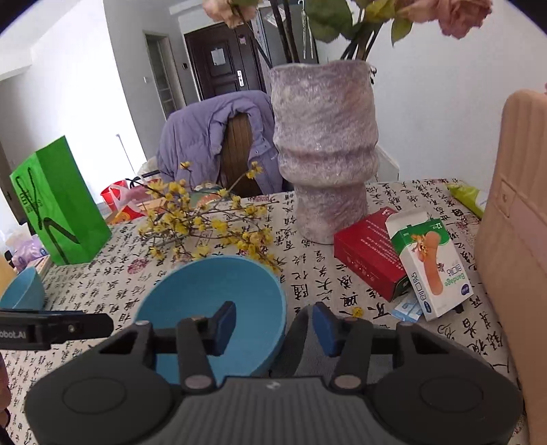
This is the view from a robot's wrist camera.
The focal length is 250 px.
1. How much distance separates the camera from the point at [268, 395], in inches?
about 2.0in
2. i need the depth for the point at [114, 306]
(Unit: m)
about 0.334m
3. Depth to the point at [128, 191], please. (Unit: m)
about 1.280m
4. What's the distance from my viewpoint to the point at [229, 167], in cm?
about 97.9cm
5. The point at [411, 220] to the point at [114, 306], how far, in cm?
about 42.8cm
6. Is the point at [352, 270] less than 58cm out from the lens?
yes
